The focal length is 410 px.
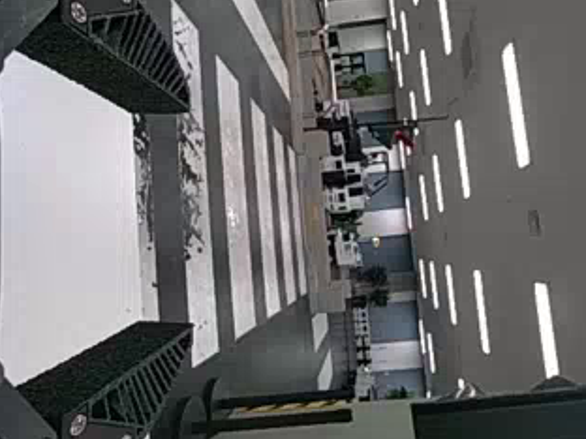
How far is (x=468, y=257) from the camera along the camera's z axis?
6.478 meters

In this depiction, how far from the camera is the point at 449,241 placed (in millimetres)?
7864

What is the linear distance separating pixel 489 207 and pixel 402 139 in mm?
1948

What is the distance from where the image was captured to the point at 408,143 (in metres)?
6.473

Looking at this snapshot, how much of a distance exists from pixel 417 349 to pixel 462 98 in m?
10.016

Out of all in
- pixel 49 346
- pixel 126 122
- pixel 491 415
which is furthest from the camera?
pixel 491 415

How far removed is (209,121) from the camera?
306.4 cm

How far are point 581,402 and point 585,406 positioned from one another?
0.015 metres

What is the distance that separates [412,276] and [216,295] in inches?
472.25

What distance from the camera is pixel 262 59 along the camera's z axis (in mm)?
4925

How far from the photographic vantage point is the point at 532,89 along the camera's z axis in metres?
3.515

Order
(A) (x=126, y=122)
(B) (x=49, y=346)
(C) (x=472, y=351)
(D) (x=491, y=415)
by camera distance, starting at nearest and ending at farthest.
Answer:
(B) (x=49, y=346) < (A) (x=126, y=122) < (D) (x=491, y=415) < (C) (x=472, y=351)

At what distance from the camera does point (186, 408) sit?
7.277 feet

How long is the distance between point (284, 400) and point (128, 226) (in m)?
2.247

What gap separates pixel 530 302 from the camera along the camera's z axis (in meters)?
4.002

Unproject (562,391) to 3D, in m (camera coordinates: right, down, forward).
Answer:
(0.961, 0.617, 1.349)

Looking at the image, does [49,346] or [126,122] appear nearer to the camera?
[49,346]

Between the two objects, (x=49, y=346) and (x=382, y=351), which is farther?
(x=382, y=351)

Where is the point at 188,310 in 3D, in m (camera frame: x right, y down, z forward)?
(-0.588, 0.524, 2.429)

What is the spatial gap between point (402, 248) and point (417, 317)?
8.004ft

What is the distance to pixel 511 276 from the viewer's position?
14.768ft

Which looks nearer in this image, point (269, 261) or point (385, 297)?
point (269, 261)

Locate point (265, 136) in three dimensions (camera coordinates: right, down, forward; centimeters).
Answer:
(-29.8, -96.2, 475.0)
